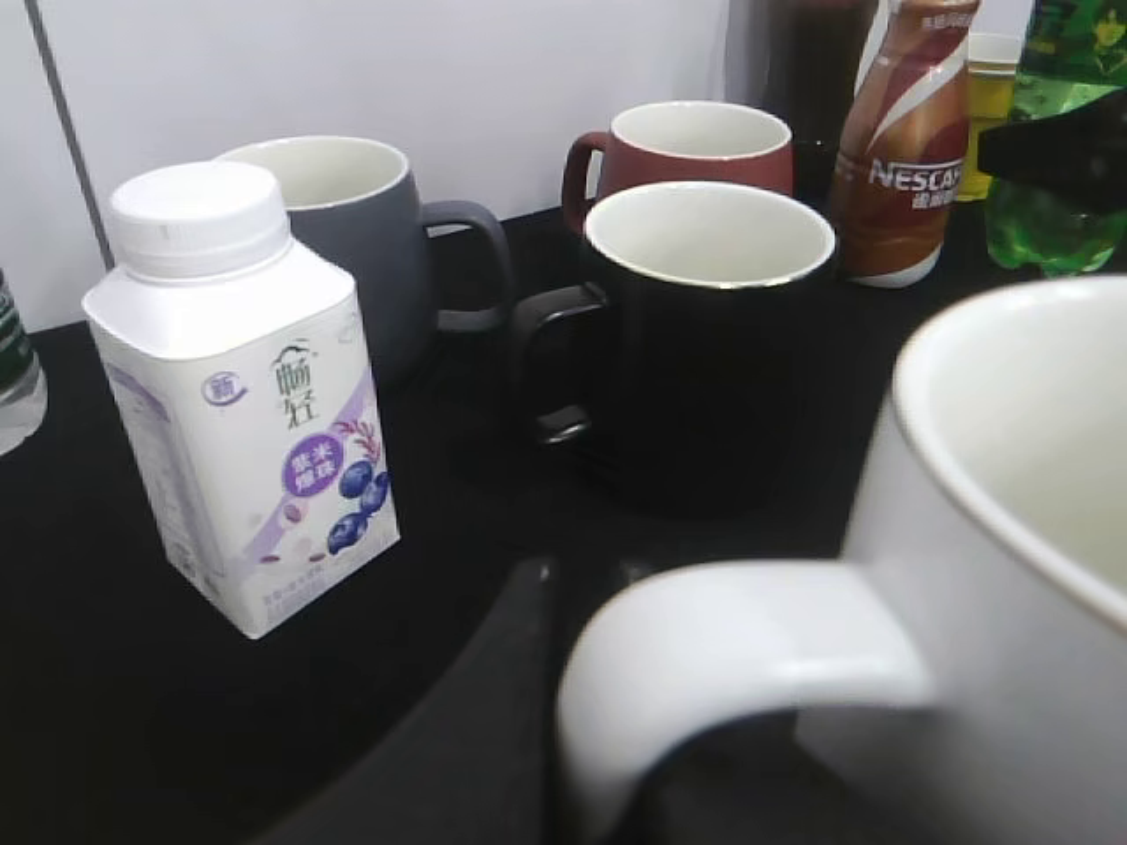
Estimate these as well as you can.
Q1. Guess the length of the small milk carton.
(A) 7.7 cm (B) 12.0 cm (C) 18.7 cm (D) 29.2 cm
A1. (B) 12.0 cm

Q2. I'd like the distance from the camera to the small milk carton.
(A) 20.7 cm (B) 13.3 cm
A2. (A) 20.7 cm

Q3. Could you tell me the width of the small milk carton?
(A) 3.4 cm (B) 6.7 cm
A3. (B) 6.7 cm

